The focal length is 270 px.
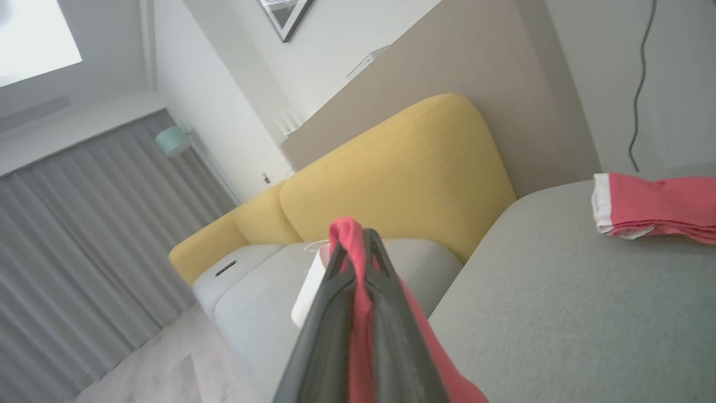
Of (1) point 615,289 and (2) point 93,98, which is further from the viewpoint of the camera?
(2) point 93,98

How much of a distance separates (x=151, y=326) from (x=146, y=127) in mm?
2214

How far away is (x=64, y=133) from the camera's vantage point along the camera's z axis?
2.570m

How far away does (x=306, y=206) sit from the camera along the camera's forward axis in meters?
1.332

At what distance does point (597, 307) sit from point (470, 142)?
542 millimetres

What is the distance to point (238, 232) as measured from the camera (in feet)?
8.490

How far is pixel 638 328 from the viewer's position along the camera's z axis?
267 millimetres

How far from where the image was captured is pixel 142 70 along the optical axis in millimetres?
2708

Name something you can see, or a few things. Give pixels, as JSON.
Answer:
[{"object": "garment", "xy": [342, 229]}]

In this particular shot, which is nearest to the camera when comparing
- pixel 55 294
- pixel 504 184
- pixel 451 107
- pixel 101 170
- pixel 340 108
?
pixel 451 107

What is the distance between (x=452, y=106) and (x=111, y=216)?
3511 mm

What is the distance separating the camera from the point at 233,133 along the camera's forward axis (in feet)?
7.290

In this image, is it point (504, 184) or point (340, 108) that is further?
point (340, 108)

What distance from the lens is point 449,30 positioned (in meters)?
0.779

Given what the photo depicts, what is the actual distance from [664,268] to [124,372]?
336.2 cm

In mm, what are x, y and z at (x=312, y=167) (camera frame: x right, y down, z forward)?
(-203, -208, 1225)

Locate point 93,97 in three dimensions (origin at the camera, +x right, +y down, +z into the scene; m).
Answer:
(-2.688, -1.182, 2.634)

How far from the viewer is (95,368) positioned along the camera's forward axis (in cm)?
253.1
